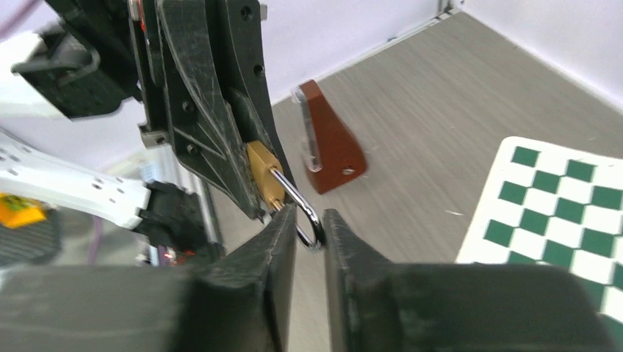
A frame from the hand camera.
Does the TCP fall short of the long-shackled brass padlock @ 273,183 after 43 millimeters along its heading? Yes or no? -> No.
